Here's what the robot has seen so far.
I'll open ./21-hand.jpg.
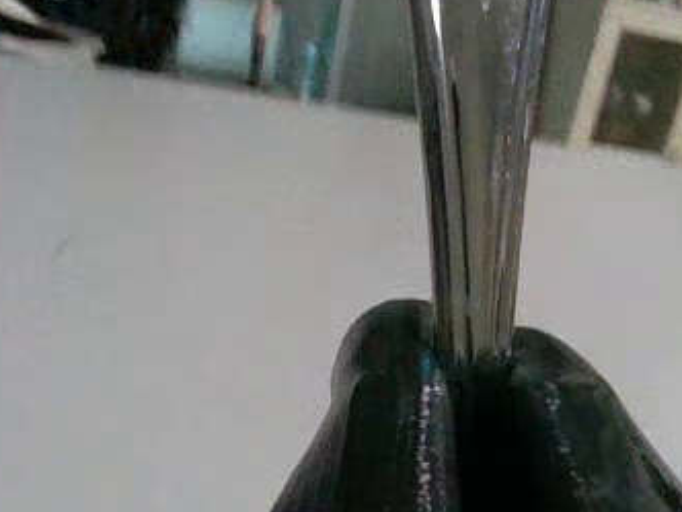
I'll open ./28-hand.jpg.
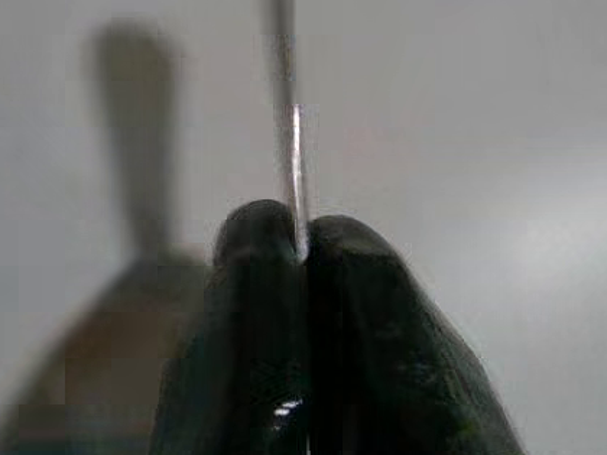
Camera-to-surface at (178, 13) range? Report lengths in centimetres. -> 12.6
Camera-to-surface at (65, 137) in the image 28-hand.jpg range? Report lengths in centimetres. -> 10.7
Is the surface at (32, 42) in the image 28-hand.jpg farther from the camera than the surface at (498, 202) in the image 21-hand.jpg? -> yes
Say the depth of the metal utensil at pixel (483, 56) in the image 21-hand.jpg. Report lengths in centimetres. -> 7.9
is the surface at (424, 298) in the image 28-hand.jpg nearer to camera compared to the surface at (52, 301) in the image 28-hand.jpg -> yes
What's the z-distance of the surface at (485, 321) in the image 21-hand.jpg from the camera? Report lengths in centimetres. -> 8.0
